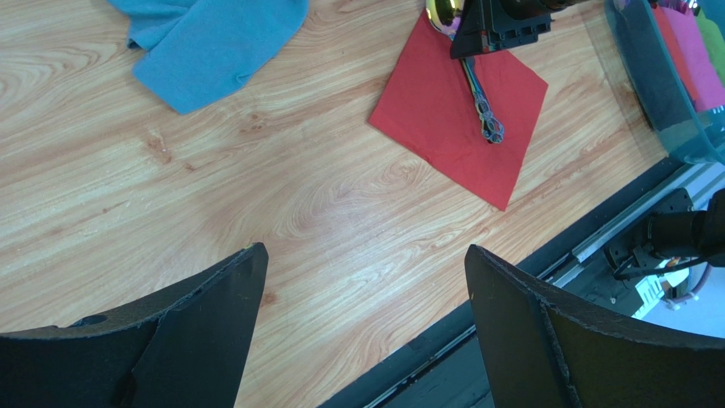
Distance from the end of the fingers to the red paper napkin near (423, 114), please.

12.2 inches

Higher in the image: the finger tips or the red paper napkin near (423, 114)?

the red paper napkin near (423, 114)

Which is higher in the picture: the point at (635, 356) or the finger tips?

the finger tips

